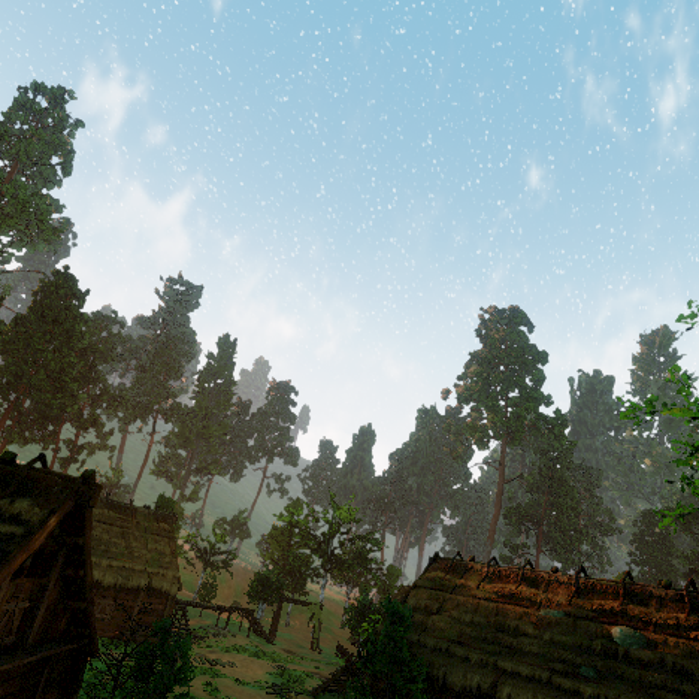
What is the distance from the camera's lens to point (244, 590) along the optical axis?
58.3 meters

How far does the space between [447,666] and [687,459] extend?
37.0 ft

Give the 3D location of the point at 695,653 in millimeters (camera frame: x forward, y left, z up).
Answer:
(14584, -10715, -9525)

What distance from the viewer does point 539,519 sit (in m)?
66.8

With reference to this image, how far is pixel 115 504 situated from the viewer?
1223 inches

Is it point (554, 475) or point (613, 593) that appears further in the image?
point (554, 475)

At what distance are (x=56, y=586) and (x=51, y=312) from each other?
48.3 metres

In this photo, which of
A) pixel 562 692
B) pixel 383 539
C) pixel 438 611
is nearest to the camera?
pixel 562 692

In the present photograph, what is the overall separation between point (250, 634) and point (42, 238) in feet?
181

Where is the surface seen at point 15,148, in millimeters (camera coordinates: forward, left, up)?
(65790, 45714, 26968)

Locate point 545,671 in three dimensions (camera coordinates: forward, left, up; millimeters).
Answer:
(15671, -6668, -11047)

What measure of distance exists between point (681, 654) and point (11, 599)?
62.8ft

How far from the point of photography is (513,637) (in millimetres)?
17731

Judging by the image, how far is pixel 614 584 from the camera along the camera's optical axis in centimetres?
1832

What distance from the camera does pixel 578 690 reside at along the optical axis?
14.7m

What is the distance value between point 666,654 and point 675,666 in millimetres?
444

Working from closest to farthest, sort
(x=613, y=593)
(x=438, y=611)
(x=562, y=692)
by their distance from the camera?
1. (x=562, y=692)
2. (x=613, y=593)
3. (x=438, y=611)

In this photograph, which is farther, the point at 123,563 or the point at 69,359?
the point at 69,359

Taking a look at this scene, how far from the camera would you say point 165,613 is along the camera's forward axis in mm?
28175

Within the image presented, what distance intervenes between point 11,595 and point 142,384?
61.7m

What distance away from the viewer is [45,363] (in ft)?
163

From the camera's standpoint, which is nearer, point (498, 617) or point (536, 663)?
point (536, 663)

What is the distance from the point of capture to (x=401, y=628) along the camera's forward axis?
16.8m
